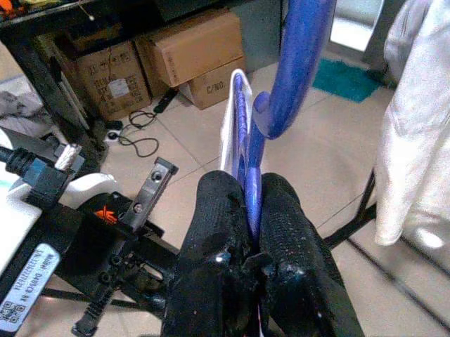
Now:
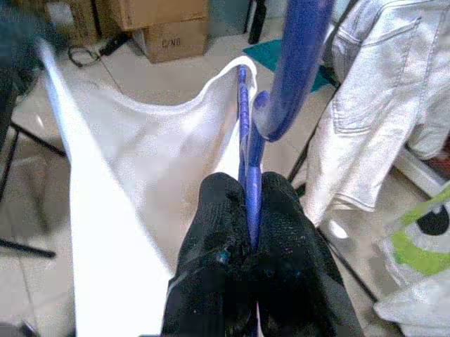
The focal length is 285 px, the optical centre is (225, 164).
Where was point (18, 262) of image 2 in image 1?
[119, 316]
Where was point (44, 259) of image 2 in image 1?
[137, 311]
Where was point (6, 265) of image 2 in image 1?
[109, 317]
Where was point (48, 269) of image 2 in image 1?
[144, 318]
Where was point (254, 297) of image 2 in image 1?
on the gripper
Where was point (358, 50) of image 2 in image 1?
[408, 51]
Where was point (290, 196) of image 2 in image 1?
on the gripper
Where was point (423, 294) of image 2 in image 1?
out of view
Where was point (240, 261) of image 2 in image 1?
on the gripper
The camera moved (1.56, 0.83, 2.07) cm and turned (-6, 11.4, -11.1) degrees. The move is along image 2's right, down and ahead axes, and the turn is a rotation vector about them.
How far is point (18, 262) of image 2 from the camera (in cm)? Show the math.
Same point in image 1: (119, 316)
Lens distortion: small
With the camera's turn undone = (119, 316) rotated by (6, -11.4, 11.1) degrees = (28, 264)
Shift in x = 28 - 18 = 10 px
Pixels from centre = 28 - 225 = -197 px
Depth = (focal length * move right - pixels from centre * move ahead) / shift = (285 * 1.56 - (-197) * 2.07) / 10 = (444.6 - (-407.79)) / 10 = 852.39 / 10 = 85.2 cm
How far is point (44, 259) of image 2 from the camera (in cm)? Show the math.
Same point in image 1: (137, 311)
Lens distortion: small
With the camera's turn undone = (137, 311) rotated by (6, -11.4, 11.1) degrees = (50, 261)
Shift in x = 50 - 44 = 6 px, too small to triangulate
Depth ≈ 85.9 cm
